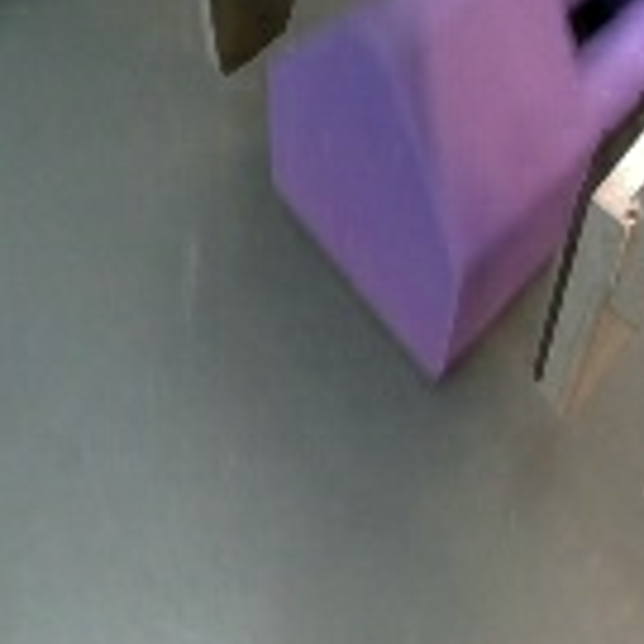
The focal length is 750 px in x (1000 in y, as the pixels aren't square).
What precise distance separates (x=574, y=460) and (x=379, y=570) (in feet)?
0.138

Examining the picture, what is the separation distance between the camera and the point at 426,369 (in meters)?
0.151

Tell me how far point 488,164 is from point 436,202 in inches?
0.50

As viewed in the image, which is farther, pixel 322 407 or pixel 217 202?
pixel 217 202

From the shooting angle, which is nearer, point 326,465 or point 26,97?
point 326,465

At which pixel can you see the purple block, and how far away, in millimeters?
[455,164], 126 millimeters

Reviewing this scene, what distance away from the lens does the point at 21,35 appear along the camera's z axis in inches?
7.66

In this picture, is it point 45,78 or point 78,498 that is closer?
point 78,498

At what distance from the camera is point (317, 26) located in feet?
0.642

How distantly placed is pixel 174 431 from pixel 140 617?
0.028m

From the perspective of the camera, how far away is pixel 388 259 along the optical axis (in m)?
0.143

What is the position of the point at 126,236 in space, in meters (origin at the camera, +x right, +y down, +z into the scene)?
(-0.043, -0.014, 0.167)

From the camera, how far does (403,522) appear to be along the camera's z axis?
13.9 centimetres

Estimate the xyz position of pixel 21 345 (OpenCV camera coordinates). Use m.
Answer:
(-0.062, 0.004, 0.156)

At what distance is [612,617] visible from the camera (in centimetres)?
13.0

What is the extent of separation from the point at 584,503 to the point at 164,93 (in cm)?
12.1

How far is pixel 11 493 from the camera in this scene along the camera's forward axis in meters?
0.142

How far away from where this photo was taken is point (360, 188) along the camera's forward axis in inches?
5.53
